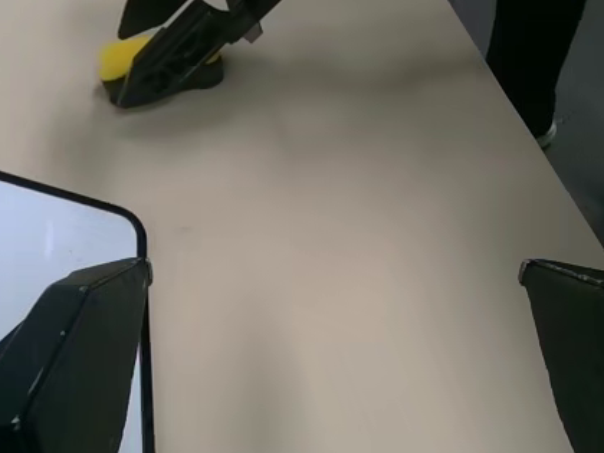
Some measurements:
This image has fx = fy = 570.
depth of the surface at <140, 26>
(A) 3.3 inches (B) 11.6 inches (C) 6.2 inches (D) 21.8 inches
(B)

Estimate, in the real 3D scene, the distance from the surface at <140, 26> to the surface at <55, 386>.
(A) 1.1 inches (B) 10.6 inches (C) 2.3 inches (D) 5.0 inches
(B)

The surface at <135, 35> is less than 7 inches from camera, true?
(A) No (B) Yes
(A)

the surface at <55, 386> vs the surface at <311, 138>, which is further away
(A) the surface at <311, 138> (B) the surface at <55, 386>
(A)

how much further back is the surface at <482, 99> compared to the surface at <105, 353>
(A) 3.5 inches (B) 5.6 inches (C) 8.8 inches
(C)

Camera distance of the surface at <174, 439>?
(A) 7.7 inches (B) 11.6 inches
(A)

